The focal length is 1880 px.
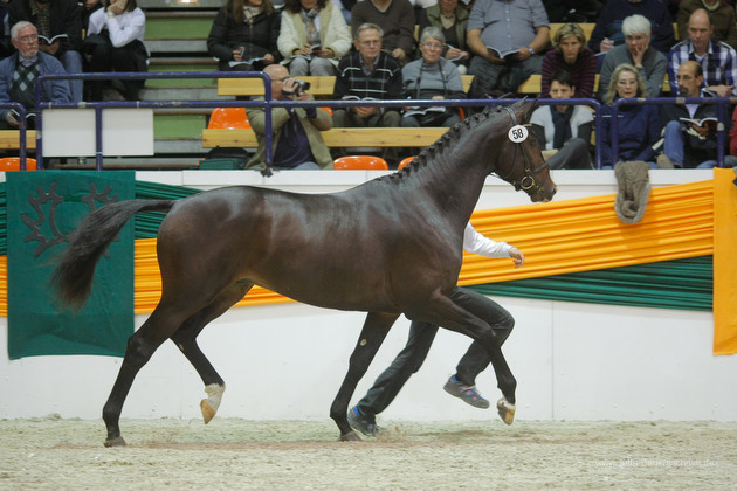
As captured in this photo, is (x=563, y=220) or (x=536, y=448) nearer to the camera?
(x=536, y=448)

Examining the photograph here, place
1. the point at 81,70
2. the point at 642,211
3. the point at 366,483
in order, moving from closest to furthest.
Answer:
the point at 366,483 → the point at 642,211 → the point at 81,70

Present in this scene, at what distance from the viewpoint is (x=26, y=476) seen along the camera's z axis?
9.37 meters

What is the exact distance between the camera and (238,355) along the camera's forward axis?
46.1ft

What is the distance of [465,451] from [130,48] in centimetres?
920

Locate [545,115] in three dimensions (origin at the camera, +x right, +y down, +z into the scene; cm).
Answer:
(144, -106, 1530)

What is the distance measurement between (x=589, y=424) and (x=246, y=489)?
531cm

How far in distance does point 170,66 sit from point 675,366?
30.7 feet

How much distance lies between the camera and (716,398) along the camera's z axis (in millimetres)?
13930

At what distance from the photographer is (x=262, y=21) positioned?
62.8ft

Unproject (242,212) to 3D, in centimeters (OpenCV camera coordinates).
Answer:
(-74, -20, 1112)

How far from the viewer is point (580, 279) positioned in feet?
46.0

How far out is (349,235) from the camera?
37.1ft

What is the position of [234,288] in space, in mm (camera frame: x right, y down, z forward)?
(-830, 265, 11680)

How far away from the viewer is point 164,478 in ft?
29.9

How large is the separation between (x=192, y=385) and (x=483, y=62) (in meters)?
5.69

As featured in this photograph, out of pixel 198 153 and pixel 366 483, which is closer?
pixel 366 483

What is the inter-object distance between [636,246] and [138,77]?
3898 mm

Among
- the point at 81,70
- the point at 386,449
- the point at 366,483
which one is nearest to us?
the point at 366,483

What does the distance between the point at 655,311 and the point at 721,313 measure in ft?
1.57

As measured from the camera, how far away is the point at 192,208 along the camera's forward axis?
11047mm

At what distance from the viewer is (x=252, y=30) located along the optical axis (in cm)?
1911

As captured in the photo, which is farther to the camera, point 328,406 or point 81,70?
point 81,70
